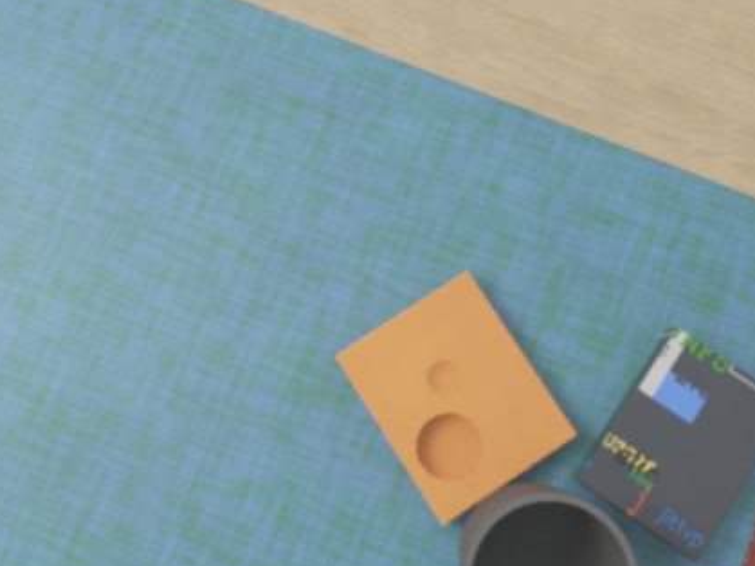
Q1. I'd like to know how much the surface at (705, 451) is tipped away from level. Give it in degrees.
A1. around 0°

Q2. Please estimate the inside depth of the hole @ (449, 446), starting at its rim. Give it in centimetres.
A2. around 1 centimeter

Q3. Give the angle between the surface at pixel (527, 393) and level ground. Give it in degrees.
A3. around 0°

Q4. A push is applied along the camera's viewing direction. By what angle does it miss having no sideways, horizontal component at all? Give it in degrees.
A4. around 10°

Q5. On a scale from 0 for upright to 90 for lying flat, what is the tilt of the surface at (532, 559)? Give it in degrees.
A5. around 90°

